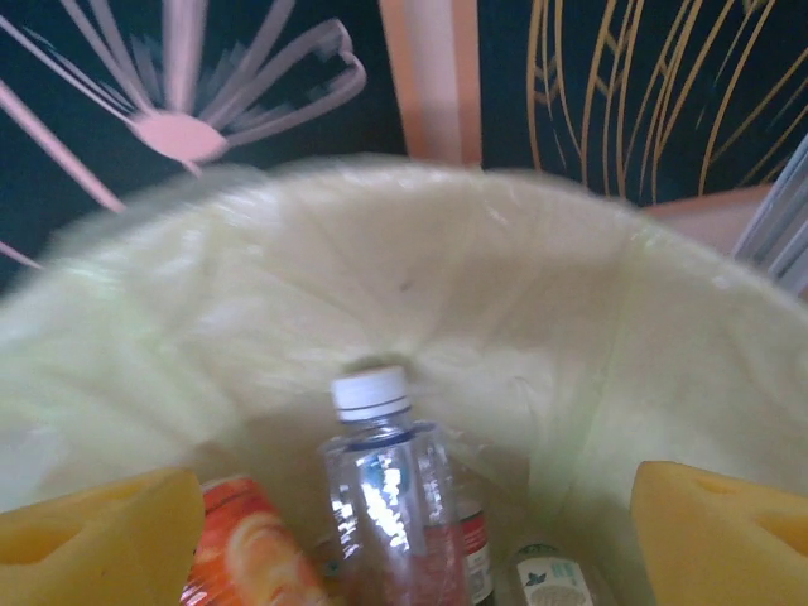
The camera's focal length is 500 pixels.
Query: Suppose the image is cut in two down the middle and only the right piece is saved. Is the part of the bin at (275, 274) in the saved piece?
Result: no
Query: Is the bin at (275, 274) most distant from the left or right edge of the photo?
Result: right
